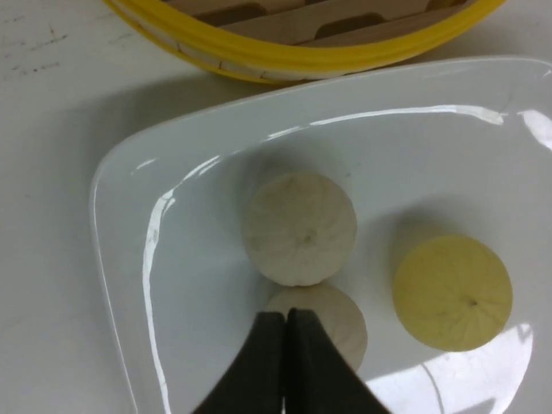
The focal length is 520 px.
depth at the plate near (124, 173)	23 centimeters.
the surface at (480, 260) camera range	23 centimeters.
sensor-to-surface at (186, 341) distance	25 centimeters.
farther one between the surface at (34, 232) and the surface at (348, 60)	The surface at (34, 232).
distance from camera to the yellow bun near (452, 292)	23 centimeters.
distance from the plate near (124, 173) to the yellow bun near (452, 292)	15 centimeters.
